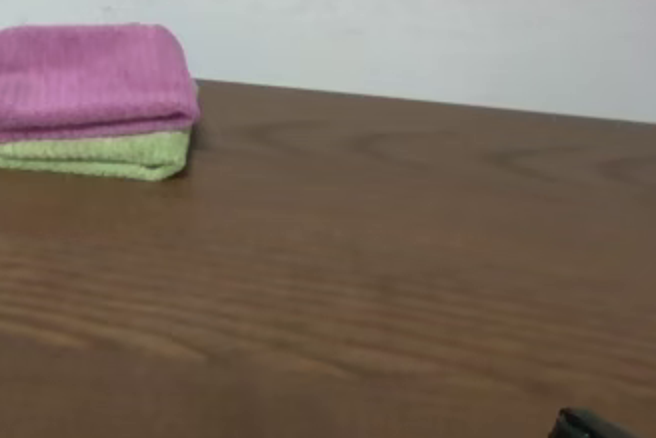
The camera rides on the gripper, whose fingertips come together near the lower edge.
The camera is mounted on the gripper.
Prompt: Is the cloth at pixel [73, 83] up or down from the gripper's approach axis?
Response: down

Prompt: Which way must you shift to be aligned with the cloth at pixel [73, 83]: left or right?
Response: left

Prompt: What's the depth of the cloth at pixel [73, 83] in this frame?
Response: 46.7 centimeters

